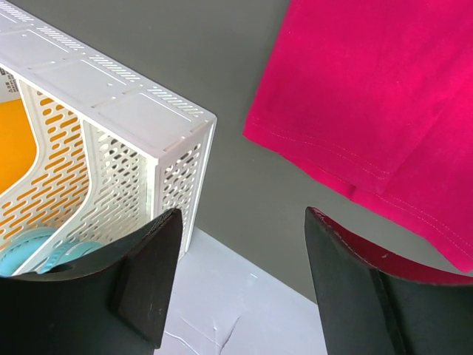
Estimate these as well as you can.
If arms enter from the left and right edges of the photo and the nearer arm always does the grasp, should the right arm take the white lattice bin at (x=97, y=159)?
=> no
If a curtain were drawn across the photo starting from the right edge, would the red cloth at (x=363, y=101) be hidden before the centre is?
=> yes
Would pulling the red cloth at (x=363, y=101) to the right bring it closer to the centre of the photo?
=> no
